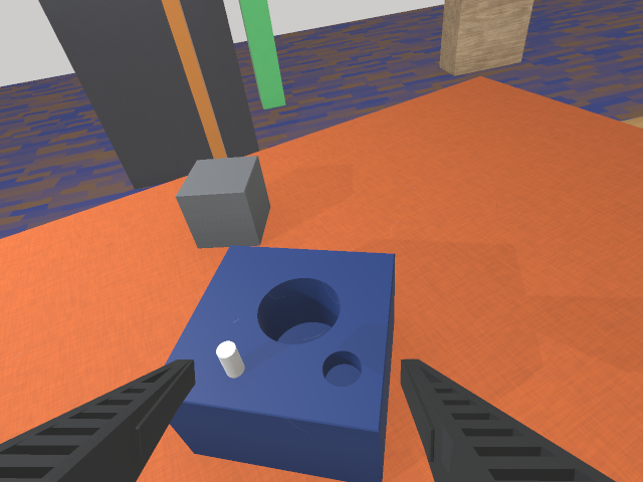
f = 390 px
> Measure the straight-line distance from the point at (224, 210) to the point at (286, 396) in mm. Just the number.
161
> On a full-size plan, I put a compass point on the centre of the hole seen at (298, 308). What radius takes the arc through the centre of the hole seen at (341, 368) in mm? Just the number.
35
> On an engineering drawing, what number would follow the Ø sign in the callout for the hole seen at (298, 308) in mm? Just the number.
37
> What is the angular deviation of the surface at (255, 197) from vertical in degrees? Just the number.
0
